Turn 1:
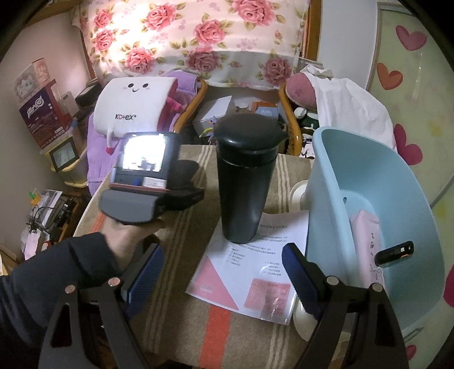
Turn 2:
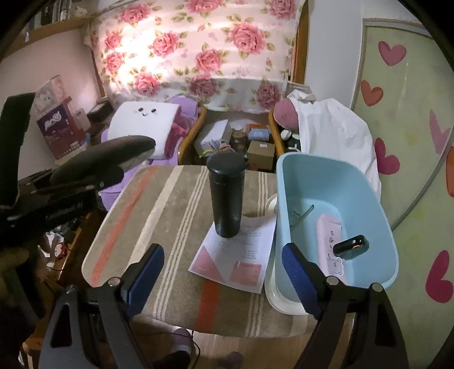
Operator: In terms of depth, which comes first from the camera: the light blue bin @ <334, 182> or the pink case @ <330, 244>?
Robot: The pink case
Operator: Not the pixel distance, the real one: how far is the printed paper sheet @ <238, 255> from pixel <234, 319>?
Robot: Approximately 5.8in
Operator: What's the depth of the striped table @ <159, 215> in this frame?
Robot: Approximately 18.3in
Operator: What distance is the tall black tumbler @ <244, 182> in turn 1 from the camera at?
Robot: Approximately 7.0in
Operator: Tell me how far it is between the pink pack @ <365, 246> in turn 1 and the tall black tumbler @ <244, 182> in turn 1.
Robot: Approximately 10.3in
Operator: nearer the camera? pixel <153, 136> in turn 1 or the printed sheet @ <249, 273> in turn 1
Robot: Pixel <153, 136> in turn 1
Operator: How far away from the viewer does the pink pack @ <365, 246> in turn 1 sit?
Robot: Approximately 9.0in
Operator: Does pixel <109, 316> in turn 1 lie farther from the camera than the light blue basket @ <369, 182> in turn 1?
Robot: No
